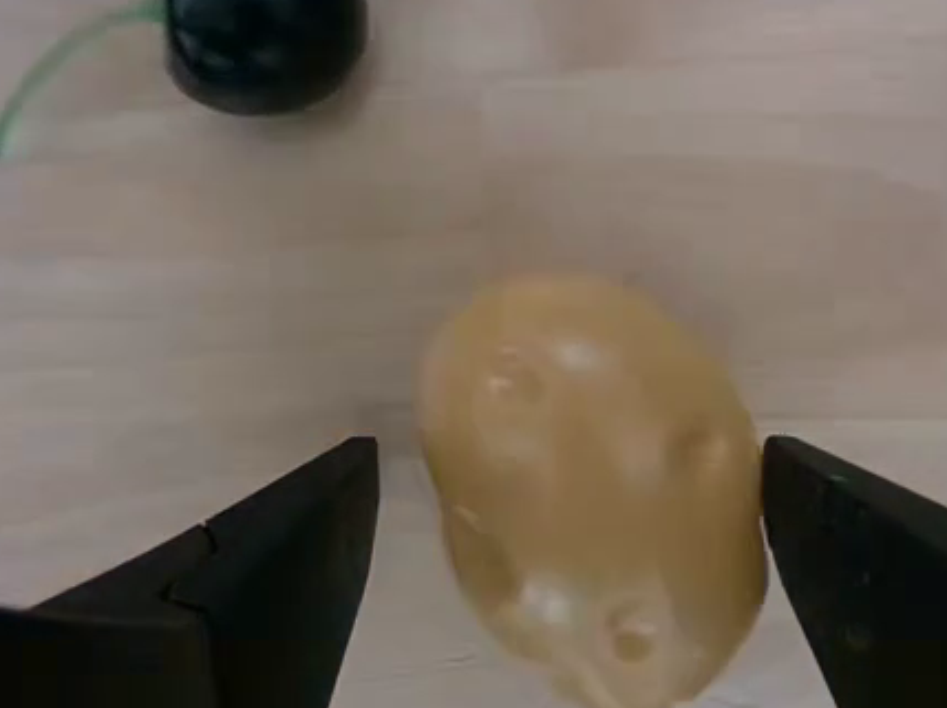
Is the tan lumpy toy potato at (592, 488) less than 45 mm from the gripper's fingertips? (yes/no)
yes
